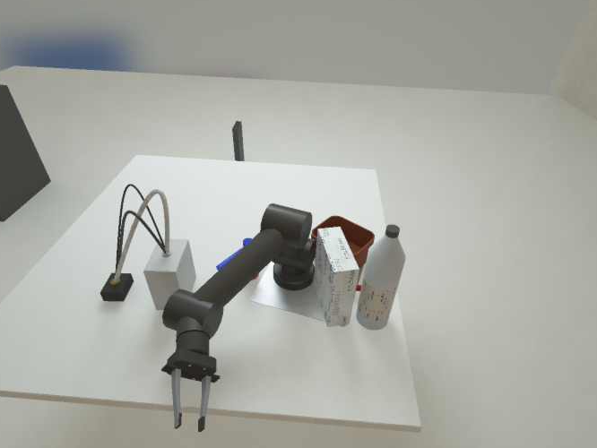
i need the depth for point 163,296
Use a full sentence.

The scene depth at point 163,296 is 968 mm.

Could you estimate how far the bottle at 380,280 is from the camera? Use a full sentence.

The estimated depth of the bottle at 380,280 from the camera is 856 mm.

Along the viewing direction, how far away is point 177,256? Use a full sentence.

From where the picture was taken, point 177,256 is about 957 mm away.

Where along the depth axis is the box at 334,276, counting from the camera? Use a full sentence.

The box at 334,276 sits 854 mm from the camera.

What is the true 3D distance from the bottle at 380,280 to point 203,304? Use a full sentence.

Taking depth into account, the bottle at 380,280 and point 203,304 are 414 mm apart.

